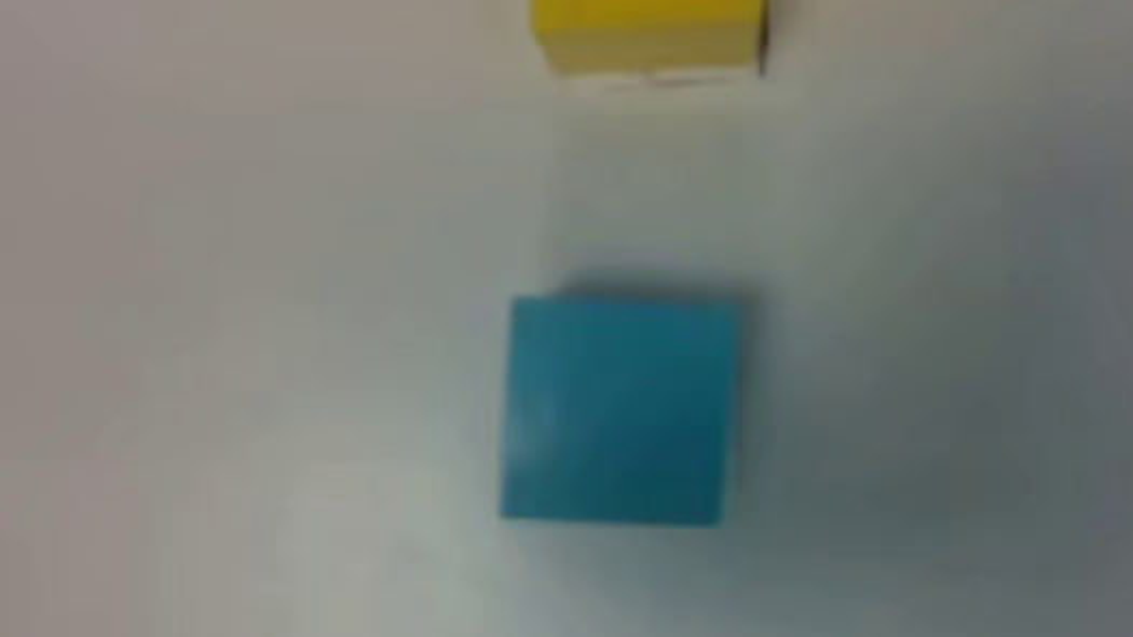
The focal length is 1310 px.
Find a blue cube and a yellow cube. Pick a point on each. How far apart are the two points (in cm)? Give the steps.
Blue cube: pixel (620, 409), depth ≈ 23.6 cm
Yellow cube: pixel (650, 20), depth ≈ 23.2 cm
Gap across the image ≈ 6.8 cm
Depth gap = 23.6 - 23.2 = 0.4 cm
Total distance = √(gap across the image² + depth gap²) = √(6.8² + 0.4²) = 6.8 cm
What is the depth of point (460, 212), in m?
0.273
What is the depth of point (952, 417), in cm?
27.7
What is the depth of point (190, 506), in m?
0.276
